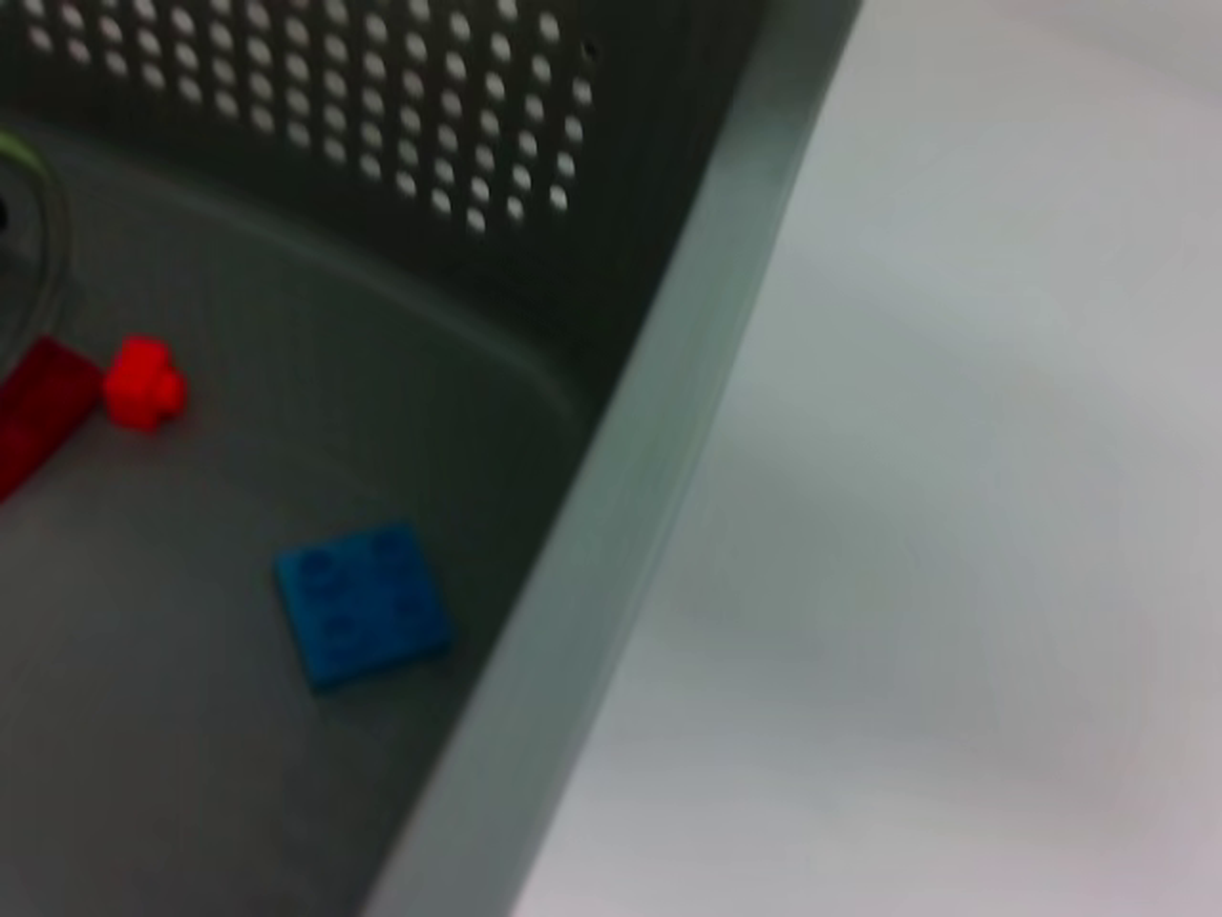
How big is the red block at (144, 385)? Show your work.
Actual size ≈ 2.2 cm
Edge pixels: (144, 337), (144, 430)
Apparent size = 430 − 337 = 93 px
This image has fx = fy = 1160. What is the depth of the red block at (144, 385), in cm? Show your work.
Depth = focal length × actual size / apparent size = 1160 × 2.2 / 93 = 27.4 cm
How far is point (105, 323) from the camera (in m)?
0.294
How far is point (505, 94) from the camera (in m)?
0.257
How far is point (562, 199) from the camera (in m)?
0.273
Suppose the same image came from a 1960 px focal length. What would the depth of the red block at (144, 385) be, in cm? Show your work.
Depth = focal length × actual size / apparent size = 1960 × 2.2 / 93 = 46.4 cm
